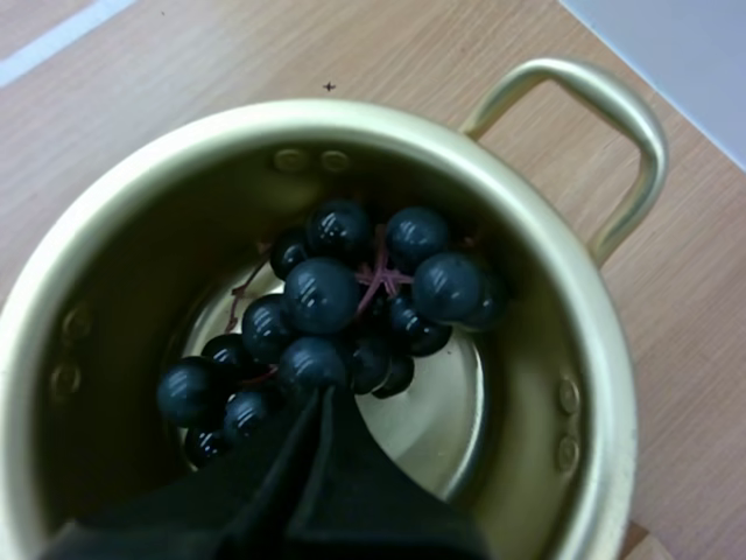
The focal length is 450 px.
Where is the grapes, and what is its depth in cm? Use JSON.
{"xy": [339, 298], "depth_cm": 11.9}
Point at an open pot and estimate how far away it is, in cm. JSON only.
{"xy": [351, 111], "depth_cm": 12.4}
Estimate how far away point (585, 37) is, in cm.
21.7
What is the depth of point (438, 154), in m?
0.123
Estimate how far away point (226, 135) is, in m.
0.125
